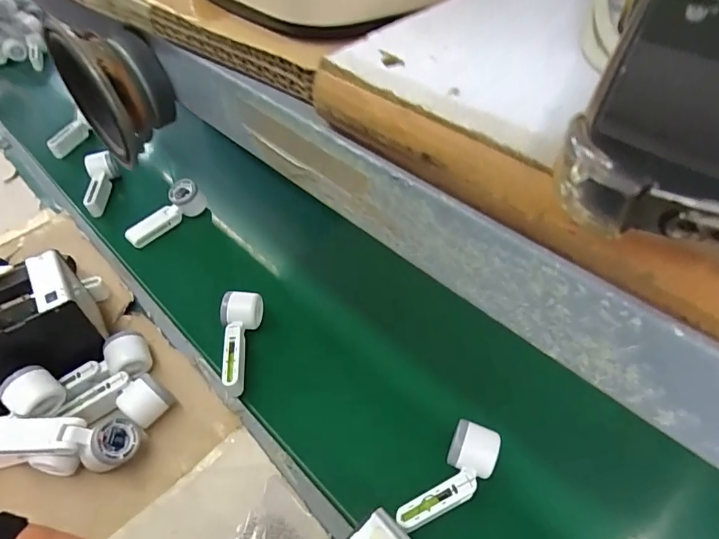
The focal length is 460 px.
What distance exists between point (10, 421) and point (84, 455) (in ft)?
0.423

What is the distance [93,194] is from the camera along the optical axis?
1034 millimetres

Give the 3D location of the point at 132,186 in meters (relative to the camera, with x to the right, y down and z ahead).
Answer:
(-0.543, -0.199, 1.093)

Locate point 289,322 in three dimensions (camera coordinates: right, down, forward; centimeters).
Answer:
(-12.0, 9.1, 78.4)

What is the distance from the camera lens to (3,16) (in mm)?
1938

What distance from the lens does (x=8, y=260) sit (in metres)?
0.896

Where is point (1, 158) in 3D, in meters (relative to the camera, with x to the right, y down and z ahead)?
(-0.948, -0.294, 1.209)

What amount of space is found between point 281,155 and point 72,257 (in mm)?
890

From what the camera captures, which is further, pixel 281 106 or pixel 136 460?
pixel 136 460

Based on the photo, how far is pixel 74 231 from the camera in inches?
37.15

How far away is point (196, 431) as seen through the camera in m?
0.643

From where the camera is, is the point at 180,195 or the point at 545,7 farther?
the point at 180,195

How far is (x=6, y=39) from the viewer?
1.821m

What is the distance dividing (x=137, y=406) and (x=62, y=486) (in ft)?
0.455

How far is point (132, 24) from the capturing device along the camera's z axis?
18.2 cm

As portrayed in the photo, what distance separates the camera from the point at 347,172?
133mm

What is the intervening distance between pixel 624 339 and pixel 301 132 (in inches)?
3.99

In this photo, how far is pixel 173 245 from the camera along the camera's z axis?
36.64 inches

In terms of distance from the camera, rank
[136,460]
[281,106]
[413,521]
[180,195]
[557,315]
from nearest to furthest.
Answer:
[557,315], [281,106], [413,521], [136,460], [180,195]

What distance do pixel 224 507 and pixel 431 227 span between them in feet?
1.941

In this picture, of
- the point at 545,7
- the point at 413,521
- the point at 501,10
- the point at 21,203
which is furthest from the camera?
the point at 21,203

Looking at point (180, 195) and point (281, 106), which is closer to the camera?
point (281, 106)

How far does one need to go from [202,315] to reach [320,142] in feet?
2.648
